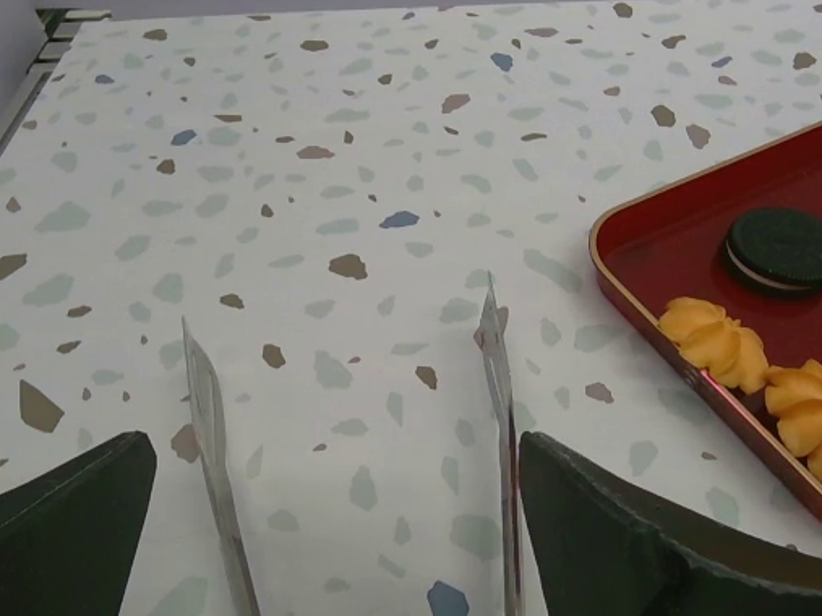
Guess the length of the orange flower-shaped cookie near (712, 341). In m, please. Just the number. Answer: 0.042
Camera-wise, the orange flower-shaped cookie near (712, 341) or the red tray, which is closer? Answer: orange flower-shaped cookie
